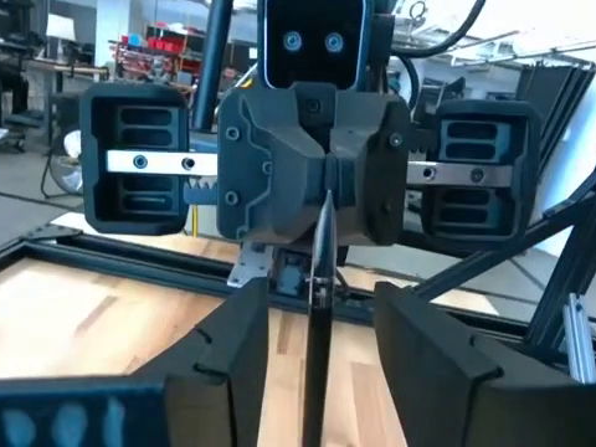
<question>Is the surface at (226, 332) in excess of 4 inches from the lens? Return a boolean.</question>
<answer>False</answer>
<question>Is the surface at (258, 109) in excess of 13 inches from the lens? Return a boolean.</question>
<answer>False</answer>
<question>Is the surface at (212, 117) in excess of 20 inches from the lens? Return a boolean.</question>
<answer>True</answer>
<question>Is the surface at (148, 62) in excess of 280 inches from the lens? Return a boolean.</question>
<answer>False</answer>
